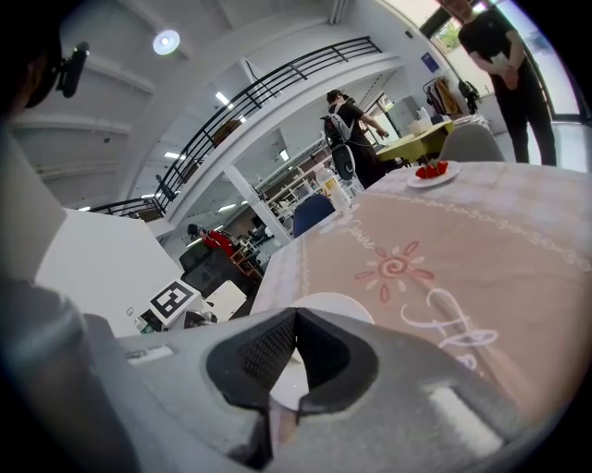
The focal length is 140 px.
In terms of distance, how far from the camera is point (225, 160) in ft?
8.41

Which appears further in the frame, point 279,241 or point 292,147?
point 292,147

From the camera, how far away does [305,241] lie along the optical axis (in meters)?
0.51

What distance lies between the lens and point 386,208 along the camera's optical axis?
1.035ft

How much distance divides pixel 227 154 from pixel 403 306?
339.9 centimetres

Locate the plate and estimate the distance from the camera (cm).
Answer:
(344, 304), 17.7 cm

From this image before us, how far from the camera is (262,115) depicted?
7.387ft

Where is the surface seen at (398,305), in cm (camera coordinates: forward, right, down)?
(12.8, 11.4, 7.8)

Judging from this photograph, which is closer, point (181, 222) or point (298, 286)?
point (298, 286)

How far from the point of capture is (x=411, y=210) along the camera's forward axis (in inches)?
9.48

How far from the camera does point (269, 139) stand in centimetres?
289.5

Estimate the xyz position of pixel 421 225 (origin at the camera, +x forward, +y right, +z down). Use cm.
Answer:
(19.1, 20.9, -1.8)

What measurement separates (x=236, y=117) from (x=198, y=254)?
3.25 meters

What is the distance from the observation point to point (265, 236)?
4.31 metres

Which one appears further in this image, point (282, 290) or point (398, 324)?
point (282, 290)

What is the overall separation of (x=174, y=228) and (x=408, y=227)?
14.884 ft

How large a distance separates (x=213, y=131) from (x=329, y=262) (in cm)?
401.1

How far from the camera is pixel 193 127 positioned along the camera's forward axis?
8.116 feet
